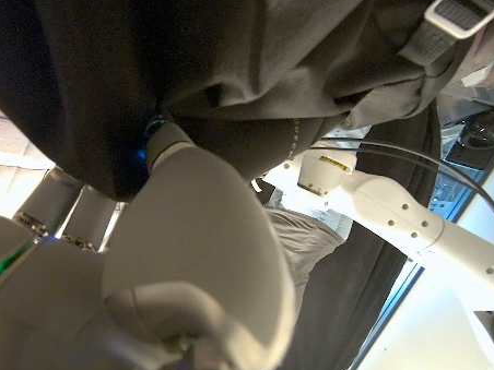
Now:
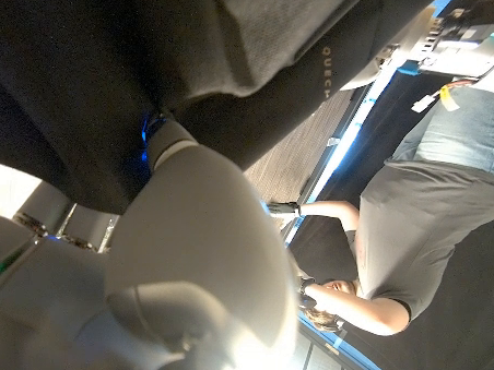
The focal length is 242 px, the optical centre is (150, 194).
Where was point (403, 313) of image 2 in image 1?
hidden
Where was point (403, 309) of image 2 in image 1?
hidden
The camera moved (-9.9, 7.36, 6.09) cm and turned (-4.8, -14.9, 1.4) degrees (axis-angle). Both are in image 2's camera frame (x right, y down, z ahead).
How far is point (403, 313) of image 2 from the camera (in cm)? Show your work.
Same point in image 1: hidden, so can't triangulate
Estimated depth ≈ 103.3 cm
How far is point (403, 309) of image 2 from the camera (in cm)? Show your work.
Same point in image 1: hidden, so can't triangulate
Estimated depth ≈ 104.1 cm
